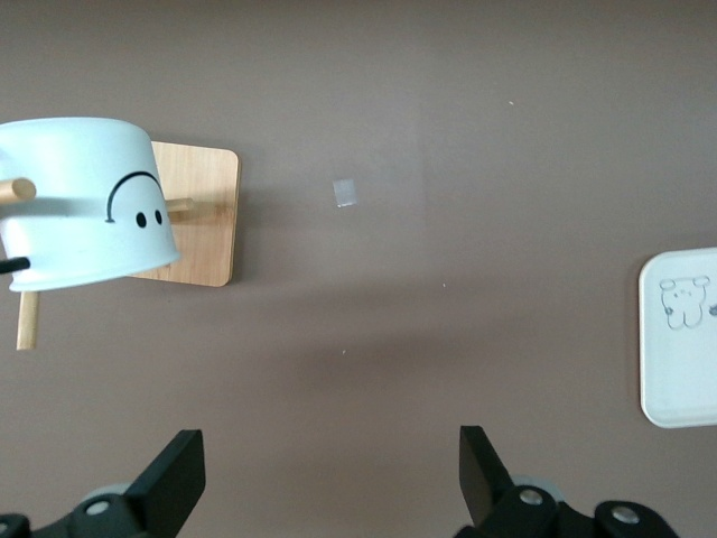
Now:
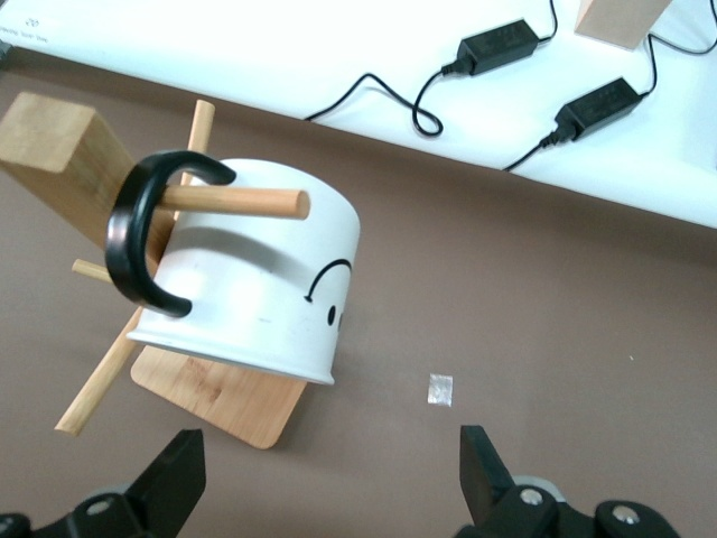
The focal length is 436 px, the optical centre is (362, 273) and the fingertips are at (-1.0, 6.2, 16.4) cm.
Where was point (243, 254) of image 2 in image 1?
[41, 212]
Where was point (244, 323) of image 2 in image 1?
[71, 257]
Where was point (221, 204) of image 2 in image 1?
out of view
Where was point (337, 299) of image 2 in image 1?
[141, 206]
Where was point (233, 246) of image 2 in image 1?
[29, 208]
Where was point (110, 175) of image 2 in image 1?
out of view
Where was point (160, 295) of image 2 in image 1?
[0, 266]
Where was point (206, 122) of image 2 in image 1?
out of view
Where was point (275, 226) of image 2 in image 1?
[51, 181]
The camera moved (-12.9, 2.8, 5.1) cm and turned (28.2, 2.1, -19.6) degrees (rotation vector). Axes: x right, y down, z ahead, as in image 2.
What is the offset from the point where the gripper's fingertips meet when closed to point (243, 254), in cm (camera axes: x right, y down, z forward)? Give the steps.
In image 1: (41, 212)
Lens distortion: small
Corrected for the turn = (41, 212) rotated by (-28.2, -2.1, 19.6) degrees = (22, 317)
Disparity in x = 22 - 243 = -221 px
Pixels from centre = 22 - 362 = -340 px
Depth = (focal length * move right - pixels from centre * move ahead) / disparity = (436 * (-12.9) - (-340) * 5.1) / (-221) = (-5624.4 - (-1734)) / (-221) = -3890.4 / (-221) = 17.6 cm
Right of the camera = (x - centre x) * depth / focal length = (243 - 362) * 17.6 / 436 = -4.8 cm
Down from the camera = (y - centre y) * depth / focal length = (254 - 273) * 17.6 / 436 = -0.8 cm
From the fingertips = (right, down, depth) - fingertips = (-4.8, -0.8, 17.6) - (-1.0, 6.2, 16.4) = (-3.8, -7.0, 1.2) cm
If I closed now, would that point be between the fingertips? no
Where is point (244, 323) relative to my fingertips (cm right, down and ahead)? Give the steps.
In image 1: (71, 257)
Lens distortion: small
Corrected for the turn = (71, 257) rotated by (-28.2, -2.1, 19.6) degrees = (18, 370)
Disparity in x = 18 - 244 = -226 px
Pixels from centre = 18 - 362 = -344 px
Depth = (focal length * move right - pixels from centre * move ahead) / disparity = (436 * (-12.9) - (-344) * 5.1) / (-226) = (-5624.4 - (-1754.4)) / (-226) = -3870 / (-226) = 17.1 cm
Right of the camera = (x - centre x) * depth / focal length = (244 - 362) * 17.1 / 436 = -4.6 cm
Down from the camera = (y - centre y) * depth / focal length = (323 - 273) * 17.1 / 436 = 2.0 cm
From the fingertips = (right, down, depth) - fingertips = (-4.6, 2.0, 17.1) - (-1.0, 6.2, 16.4) = (-3.6, -4.2, 0.7) cm
If I closed now, would that point be between the fingertips? no
